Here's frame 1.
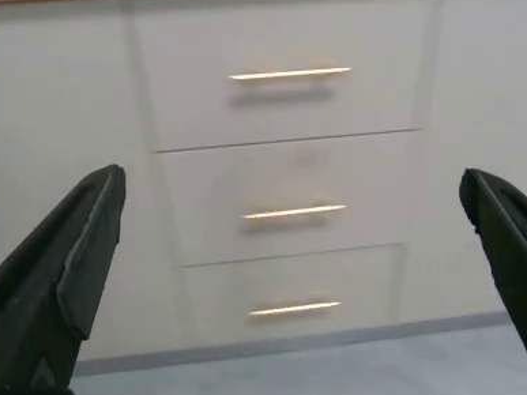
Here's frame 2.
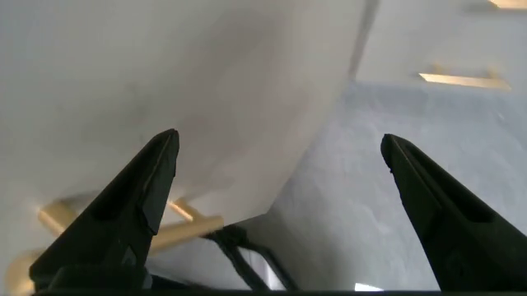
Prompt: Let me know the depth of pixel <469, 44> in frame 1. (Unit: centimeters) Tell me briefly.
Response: That's 62.9 centimeters.

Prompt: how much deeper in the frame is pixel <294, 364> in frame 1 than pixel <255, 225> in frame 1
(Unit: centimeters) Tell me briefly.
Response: 20.4 centimeters more distance.

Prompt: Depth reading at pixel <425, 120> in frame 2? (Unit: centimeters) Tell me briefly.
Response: Close to 72.6 centimeters.

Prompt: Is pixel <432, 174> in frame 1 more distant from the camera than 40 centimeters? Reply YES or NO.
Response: YES

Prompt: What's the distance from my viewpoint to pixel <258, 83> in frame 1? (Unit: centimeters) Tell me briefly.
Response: Close to 61.9 centimeters.

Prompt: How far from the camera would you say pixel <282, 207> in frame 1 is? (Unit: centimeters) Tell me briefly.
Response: I'd say 73.1 centimeters.

